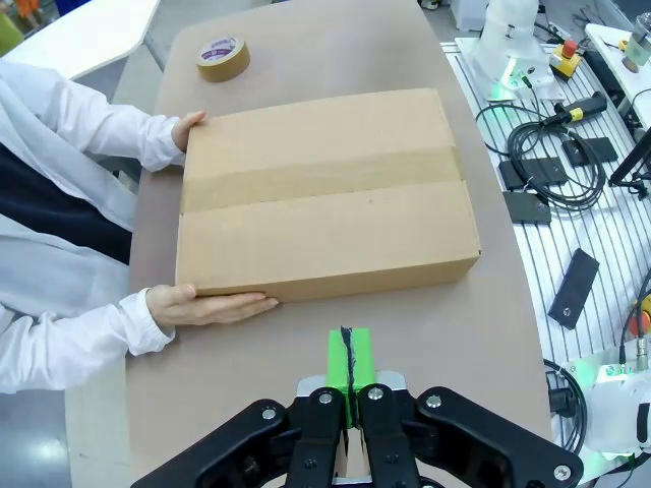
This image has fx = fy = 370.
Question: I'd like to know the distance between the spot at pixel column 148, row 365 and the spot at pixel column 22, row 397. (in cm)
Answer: approx 177.1 centimetres

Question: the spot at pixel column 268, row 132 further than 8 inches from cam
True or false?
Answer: true

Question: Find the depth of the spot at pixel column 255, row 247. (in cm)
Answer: About 41.8 centimetres.

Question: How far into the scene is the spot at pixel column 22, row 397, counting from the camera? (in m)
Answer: Close to 1.394 metres.

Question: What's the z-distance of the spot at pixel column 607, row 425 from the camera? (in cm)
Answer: 40.7 centimetres.

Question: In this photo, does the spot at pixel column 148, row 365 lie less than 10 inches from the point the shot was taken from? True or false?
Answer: false

